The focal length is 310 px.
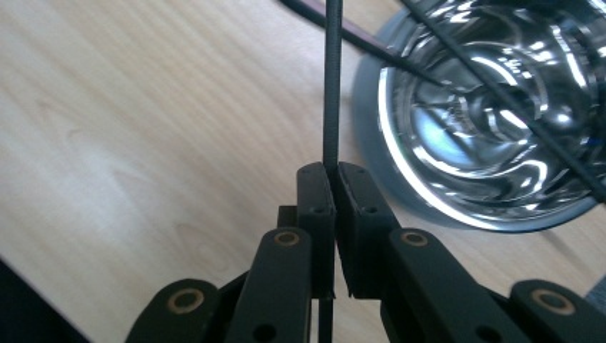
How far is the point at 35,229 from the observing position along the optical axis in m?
0.215

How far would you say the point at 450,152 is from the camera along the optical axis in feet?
0.660

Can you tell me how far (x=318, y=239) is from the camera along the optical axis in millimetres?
76

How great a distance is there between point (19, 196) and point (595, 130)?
363 millimetres

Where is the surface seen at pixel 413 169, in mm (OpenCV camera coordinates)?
(57, -1, 158)

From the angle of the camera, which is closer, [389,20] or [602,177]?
[602,177]

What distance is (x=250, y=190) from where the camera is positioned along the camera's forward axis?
0.210 m

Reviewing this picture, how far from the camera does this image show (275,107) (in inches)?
8.20

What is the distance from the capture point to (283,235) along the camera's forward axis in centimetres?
7.3

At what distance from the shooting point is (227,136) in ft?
0.688

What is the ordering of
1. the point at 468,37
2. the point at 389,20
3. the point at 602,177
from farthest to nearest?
the point at 389,20, the point at 468,37, the point at 602,177

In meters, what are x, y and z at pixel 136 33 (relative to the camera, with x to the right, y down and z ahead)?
(-0.112, -0.094, 0.209)

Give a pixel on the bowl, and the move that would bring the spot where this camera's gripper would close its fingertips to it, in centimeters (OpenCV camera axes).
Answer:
[493,113], offset (10.8, -4.4, 7.5)

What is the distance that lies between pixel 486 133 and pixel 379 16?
0.103 m

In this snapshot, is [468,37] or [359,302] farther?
[359,302]

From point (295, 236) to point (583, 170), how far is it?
16.5cm

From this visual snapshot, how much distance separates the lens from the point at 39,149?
213 mm

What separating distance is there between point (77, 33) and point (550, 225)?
310 millimetres
